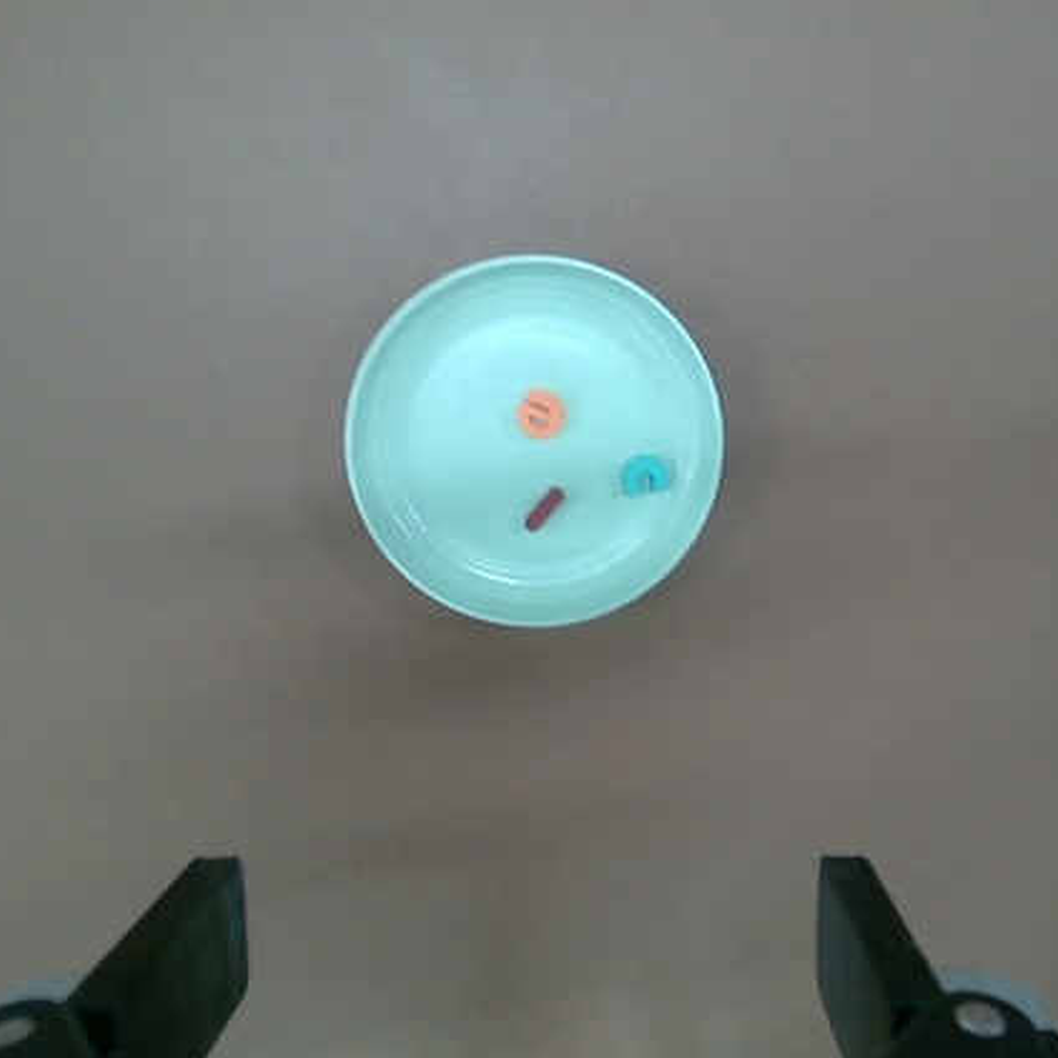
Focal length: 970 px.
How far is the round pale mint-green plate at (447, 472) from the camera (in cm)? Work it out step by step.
Real size ~ 19.8 cm
Opposite edges: (347, 441), (723, 441)
Size in the image = 723 - 347 = 376 px
Depth = focal length * real size / size in the image = 970 * 19.8 / 376 = 51.1 cm
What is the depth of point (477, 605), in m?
0.531
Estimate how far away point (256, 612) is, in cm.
54.3
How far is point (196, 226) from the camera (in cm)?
49.4
